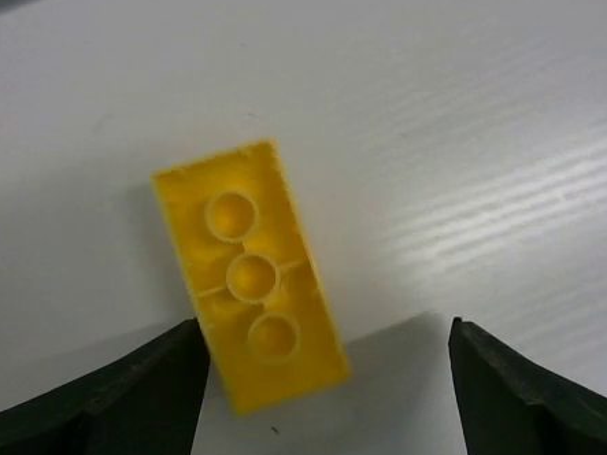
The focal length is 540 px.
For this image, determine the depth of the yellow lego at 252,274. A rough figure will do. Roughly 13 cm
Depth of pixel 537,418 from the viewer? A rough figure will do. Roughly 8 cm
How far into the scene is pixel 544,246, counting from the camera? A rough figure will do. Roughly 15 cm
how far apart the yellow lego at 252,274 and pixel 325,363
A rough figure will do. Roughly 3 cm
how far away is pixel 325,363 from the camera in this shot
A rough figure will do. Roughly 13 cm
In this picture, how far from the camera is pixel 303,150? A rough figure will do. Roughly 16 cm
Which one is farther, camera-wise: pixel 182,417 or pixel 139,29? Pixel 139,29
